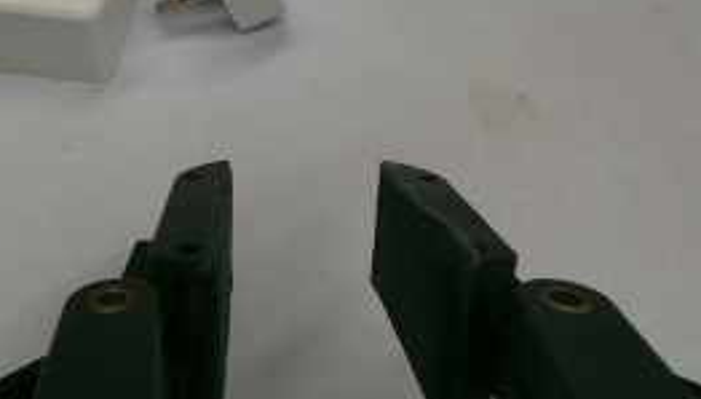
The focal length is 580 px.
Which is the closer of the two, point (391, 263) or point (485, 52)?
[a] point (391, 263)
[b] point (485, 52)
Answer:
a
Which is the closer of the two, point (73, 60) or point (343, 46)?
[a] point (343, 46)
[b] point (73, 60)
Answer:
b
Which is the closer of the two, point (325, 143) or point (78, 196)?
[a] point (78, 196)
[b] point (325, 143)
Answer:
a
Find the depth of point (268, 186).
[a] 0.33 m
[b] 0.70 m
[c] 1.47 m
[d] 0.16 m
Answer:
d
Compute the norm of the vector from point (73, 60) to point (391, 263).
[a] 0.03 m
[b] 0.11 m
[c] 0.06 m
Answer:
b
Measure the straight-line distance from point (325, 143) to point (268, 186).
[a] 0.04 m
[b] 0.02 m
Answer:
b
